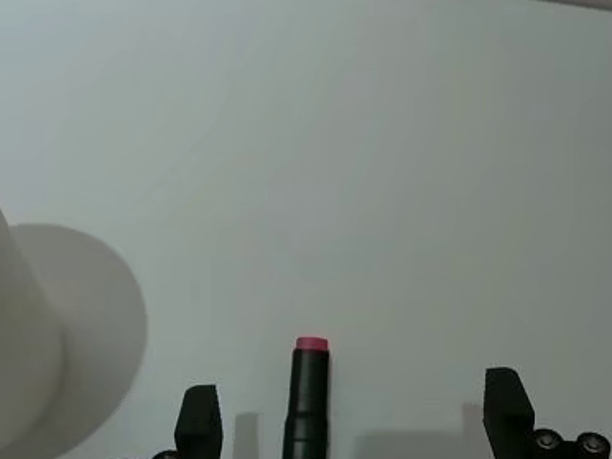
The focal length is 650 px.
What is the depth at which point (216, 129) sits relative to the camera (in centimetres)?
31.0

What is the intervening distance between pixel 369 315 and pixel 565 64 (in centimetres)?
18.3

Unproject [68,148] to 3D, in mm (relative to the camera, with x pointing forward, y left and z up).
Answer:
(302, 109, 37)

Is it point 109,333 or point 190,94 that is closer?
point 109,333

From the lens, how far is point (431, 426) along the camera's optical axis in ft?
0.839

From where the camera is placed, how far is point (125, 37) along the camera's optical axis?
13.12 inches

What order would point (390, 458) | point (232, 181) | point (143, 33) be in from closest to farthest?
point (390, 458), point (232, 181), point (143, 33)

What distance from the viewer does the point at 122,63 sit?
1.070 feet

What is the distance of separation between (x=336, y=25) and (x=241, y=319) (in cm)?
16.8

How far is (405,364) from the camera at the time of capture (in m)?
0.265

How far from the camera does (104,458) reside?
0.800 feet

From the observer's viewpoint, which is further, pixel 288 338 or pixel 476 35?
pixel 476 35

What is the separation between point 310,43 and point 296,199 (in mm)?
93

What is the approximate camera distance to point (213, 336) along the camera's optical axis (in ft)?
0.871

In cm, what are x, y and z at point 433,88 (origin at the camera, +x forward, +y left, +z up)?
(32.8, -6.6, 7.3)

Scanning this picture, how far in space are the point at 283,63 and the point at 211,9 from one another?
0.051 metres

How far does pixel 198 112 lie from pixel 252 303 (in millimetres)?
101

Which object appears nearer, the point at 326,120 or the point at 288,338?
the point at 288,338

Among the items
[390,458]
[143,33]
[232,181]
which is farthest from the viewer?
[143,33]

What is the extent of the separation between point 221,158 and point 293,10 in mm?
99

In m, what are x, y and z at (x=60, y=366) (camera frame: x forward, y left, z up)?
(0.251, 0.093, -0.051)

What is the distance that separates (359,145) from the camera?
0.312 m

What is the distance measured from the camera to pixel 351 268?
0.927ft
